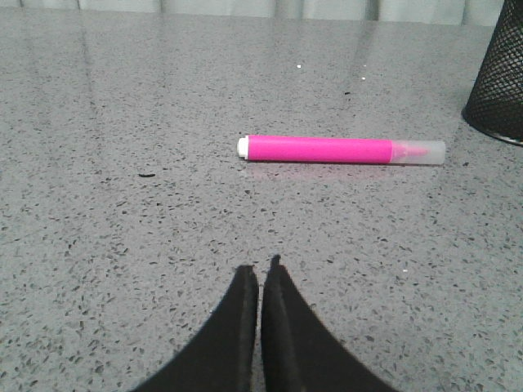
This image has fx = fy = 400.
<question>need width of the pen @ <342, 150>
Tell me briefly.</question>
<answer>I'd put it at 1.5 cm.</answer>
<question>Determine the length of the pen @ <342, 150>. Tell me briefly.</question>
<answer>I make the pen @ <342, 150> about 13.4 cm.</answer>
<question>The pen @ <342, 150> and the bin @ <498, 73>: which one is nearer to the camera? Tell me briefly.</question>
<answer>Looks like the pen.</answer>
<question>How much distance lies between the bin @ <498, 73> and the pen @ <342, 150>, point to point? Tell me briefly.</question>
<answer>Approximately 14.5 cm.</answer>
